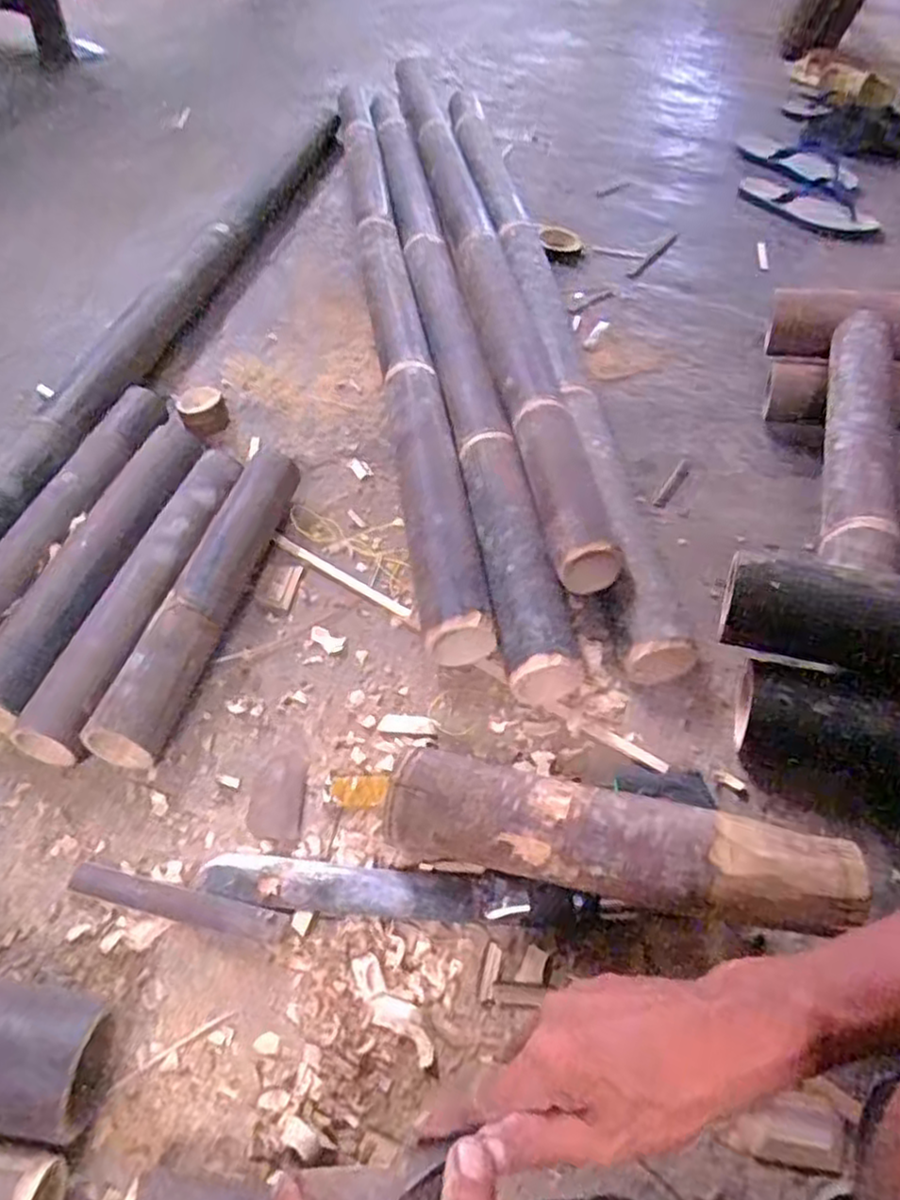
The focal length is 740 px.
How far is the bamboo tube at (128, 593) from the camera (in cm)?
70.7
